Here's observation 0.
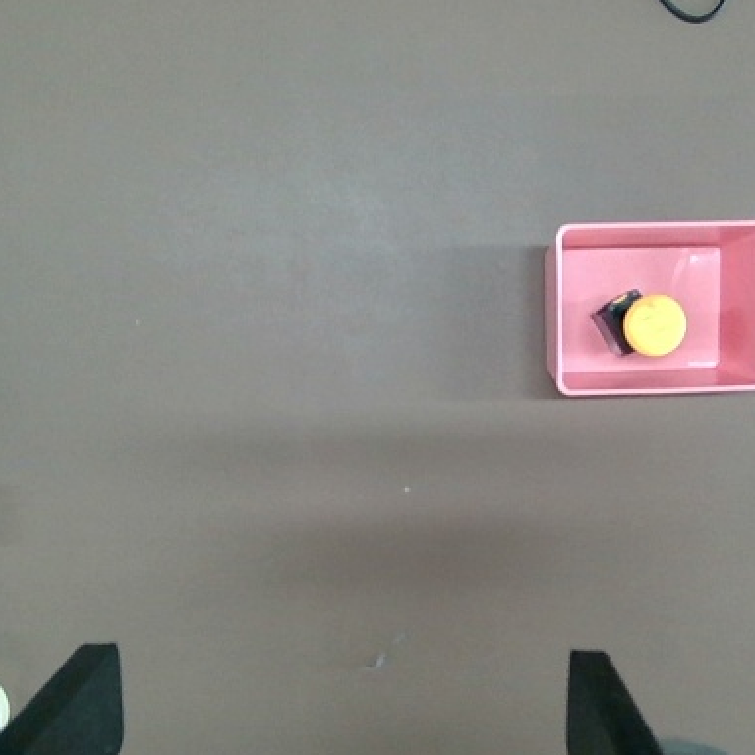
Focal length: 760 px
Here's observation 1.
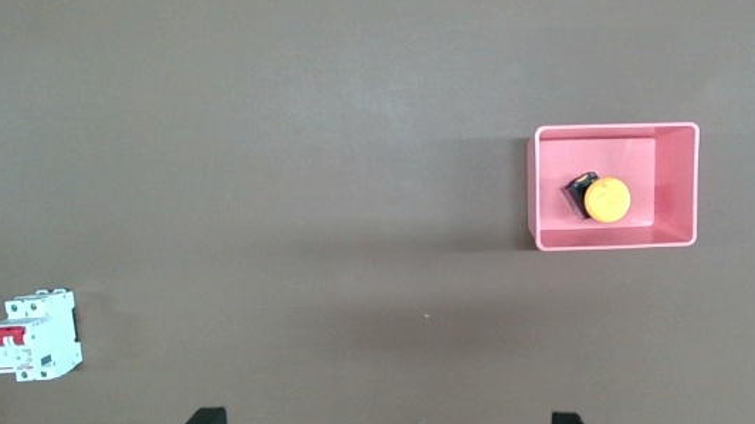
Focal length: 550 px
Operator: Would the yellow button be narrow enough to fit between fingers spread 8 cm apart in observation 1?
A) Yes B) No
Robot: A
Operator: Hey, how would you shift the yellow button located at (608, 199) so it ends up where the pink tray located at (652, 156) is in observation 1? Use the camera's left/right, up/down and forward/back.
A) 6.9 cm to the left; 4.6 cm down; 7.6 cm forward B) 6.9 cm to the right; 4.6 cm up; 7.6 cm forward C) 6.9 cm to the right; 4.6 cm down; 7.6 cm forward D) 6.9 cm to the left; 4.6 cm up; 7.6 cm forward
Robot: B
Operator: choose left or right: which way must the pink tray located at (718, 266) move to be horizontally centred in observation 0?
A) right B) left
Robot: B
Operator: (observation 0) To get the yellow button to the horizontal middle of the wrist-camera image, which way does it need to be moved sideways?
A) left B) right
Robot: A
